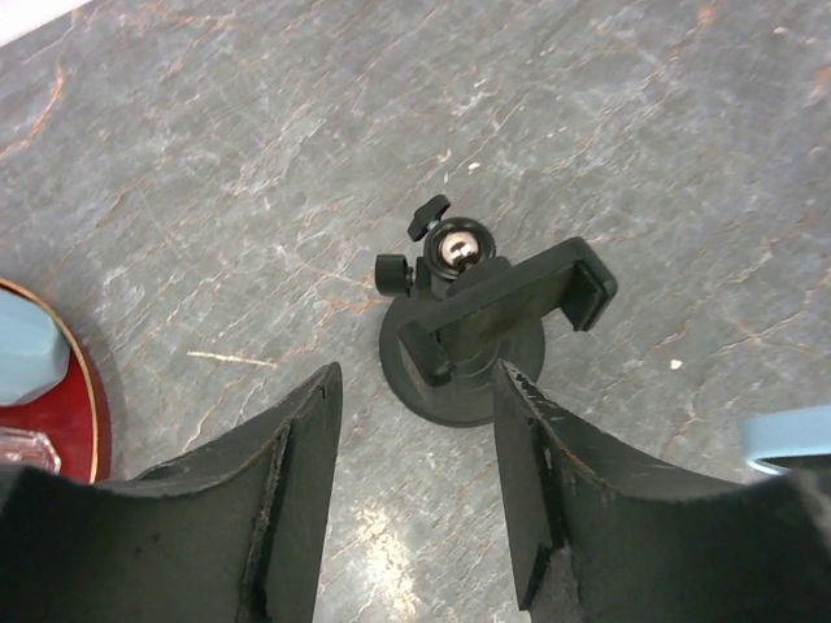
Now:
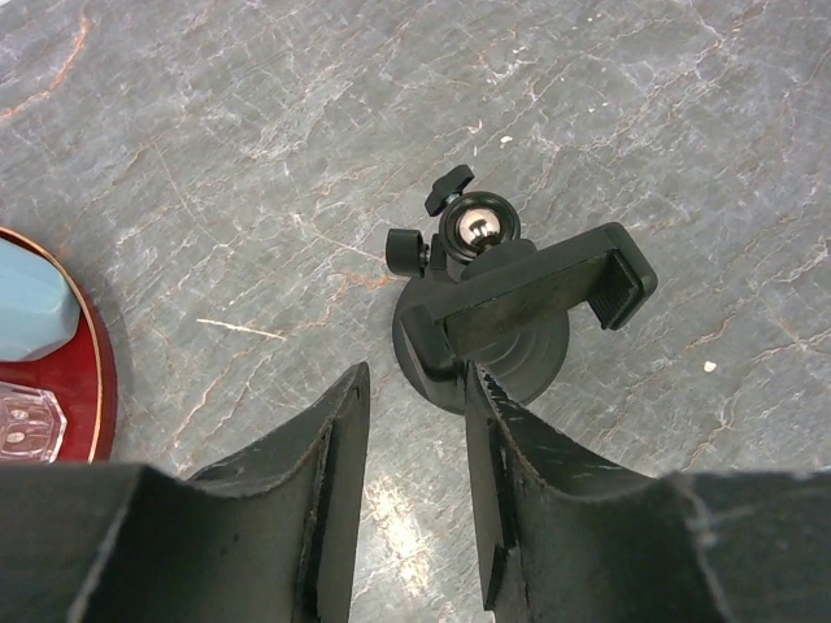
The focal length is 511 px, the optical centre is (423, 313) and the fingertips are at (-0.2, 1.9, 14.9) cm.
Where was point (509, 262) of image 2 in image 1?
[489, 277]
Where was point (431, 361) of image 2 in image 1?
[428, 369]
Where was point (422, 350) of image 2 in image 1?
[419, 360]
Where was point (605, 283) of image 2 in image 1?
[573, 290]
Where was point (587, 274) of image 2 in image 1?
[557, 283]
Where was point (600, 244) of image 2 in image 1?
[567, 256]
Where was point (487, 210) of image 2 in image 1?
[465, 233]
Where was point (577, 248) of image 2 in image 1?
[547, 261]
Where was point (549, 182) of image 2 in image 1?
[517, 203]
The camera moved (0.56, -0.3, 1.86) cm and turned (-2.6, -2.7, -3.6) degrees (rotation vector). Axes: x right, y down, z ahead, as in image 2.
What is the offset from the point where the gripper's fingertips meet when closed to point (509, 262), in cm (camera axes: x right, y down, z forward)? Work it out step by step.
Match in image 1: (489, 277)
Lens distortion: small
Without the rotation = (489, 277) rotated by (2.6, 2.7, 3.6) degrees = (517, 258)
Disparity in x = 517 - 509 = 8 px, too small to triangulate
Depth ≈ 15.2 cm
Right of the camera = (x - centre x) × depth / focal length = (509 - 423) × 15.2 / 511 = 2.6 cm
Down from the camera = (y - centre y) × depth / focal length = (262 - 313) × 15.2 / 511 = -1.5 cm
From the fingertips = (right, down, depth) - fingertips = (2.6, -1.5, 15.2) - (-0.2, 1.9, 14.9) = (2.8, -3.4, 0.3) cm
Is that point where the fingertips would close? no
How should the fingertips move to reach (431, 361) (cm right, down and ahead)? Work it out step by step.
Match in image 1: (428, 369)
Lens distortion: small
Without the rotation = (428, 369) rotated by (2.6, 2.7, 3.6) degrees = (449, 347)
Disparity in x = 449 - 431 = 18 px
Pixels from centre = 449 - 423 = 26 px
Depth = (focal length × move right - pixels from centre × move ahead) / disparity = (511 × 0.56 - 26 × 1.86) / 18 = (286.16 - 48.36) / 18 = 237.8 / 18 = 13.2 cm
Right of the camera = (x - centre x) × depth / focal length = (431 - 423) × 13.2 / 511 = 0.2 cm
Down from the camera = (y - centre y) × depth / focal length = (361 - 313) × 13.2 / 511 = 1.2 cm
From the fingertips = (right, down, depth) - fingertips = (0.2, 1.2, 13.2) - (-0.2, 1.9, 14.9) = (0.4, -0.7, -1.7) cm
Is that point where the fingertips would close? maybe
